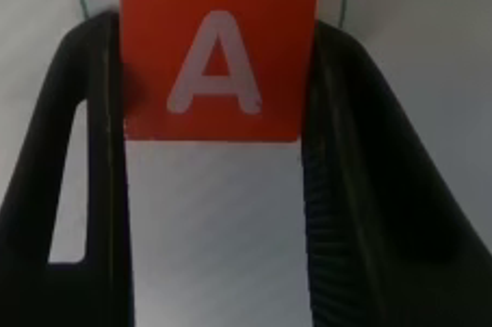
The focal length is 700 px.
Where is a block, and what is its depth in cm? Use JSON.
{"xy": [217, 3], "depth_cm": 10.4}
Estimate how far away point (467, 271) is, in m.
0.07
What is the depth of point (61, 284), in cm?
7.7
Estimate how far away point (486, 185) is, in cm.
13.6
